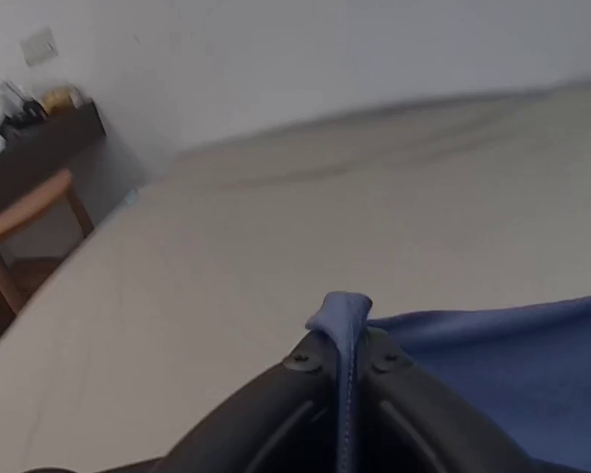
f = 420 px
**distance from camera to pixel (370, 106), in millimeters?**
Roughly 1168 mm from the viewpoint.

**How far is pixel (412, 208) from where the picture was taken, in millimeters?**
Maybe 723 mm.

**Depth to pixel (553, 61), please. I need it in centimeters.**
Depth: 97.6 cm.

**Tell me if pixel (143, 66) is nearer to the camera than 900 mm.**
no

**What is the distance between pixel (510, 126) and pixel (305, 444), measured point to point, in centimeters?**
approx 97.2 cm

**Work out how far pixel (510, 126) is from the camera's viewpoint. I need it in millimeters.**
867 mm, roughly.

